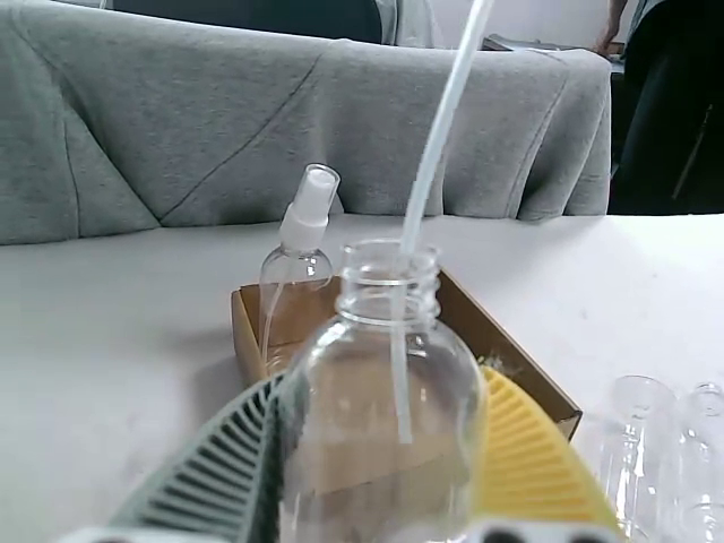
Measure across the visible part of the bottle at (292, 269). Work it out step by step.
True size: about 4.2 cm
Edges: (261, 267), (331, 272)
Size in the image = sqrt((331 - 261)^2 + (272 - 267)^2) = 70 px
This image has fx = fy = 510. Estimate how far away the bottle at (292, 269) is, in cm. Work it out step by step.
Depth = focal length * true size / size in the image = 510 * 4.2 / 70 = 30.6 cm
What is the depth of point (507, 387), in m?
0.111
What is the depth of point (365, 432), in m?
0.099
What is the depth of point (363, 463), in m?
0.100
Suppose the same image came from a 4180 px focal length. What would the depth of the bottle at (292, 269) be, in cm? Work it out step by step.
Depth = focal length * true size / size in the image = 4180 * 4.2 / 70 = 250.8 cm
